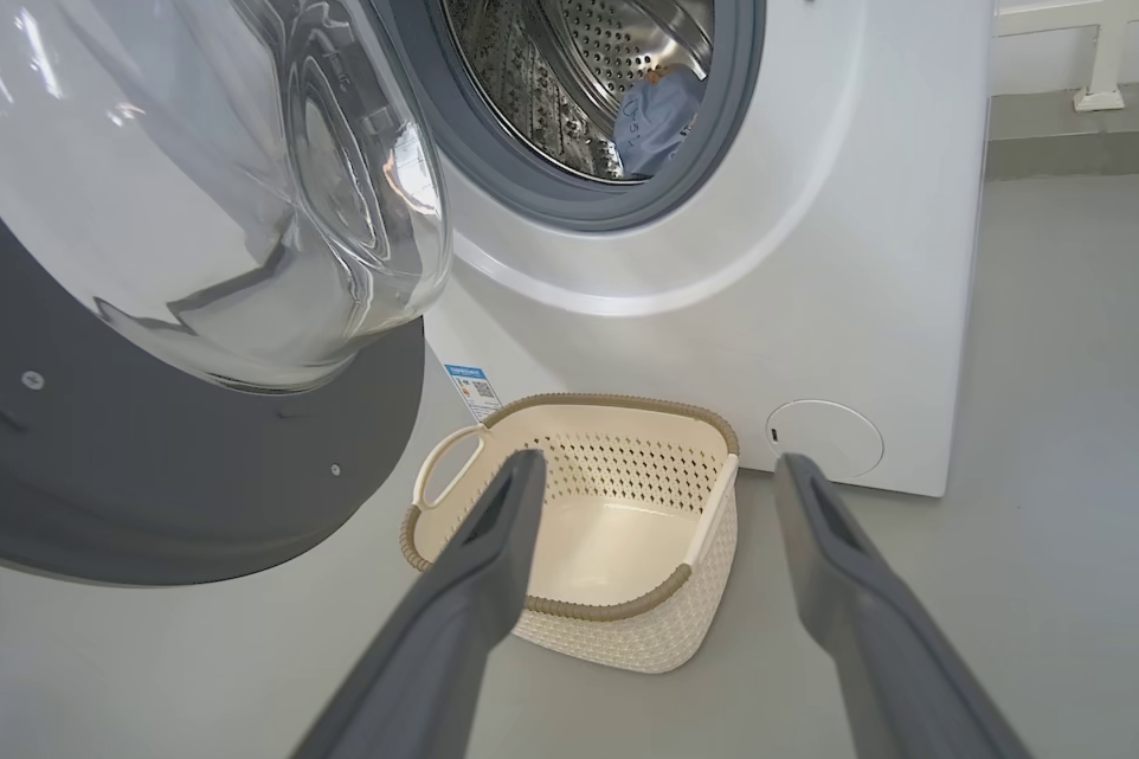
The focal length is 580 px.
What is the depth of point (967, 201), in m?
0.339
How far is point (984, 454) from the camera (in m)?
0.541
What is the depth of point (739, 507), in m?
0.565
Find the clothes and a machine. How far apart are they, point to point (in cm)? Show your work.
Clothes: pixel (654, 114), depth: about 52.5 cm
Machine: pixel (831, 243), depth: about 39.4 cm
Difference across the image: about 18.7 cm
Depth difference = 52.5 - 39.4 = 13.1 cm
Distance = sqrt(difference across the image^2 + depth difference^2) = sqrt(18.7^2 + 13.1^2) = 22.8 cm
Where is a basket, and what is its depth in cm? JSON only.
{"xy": [596, 611], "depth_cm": 36.5}
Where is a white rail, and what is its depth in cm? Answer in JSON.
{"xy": [1104, 20], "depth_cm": 77.5}
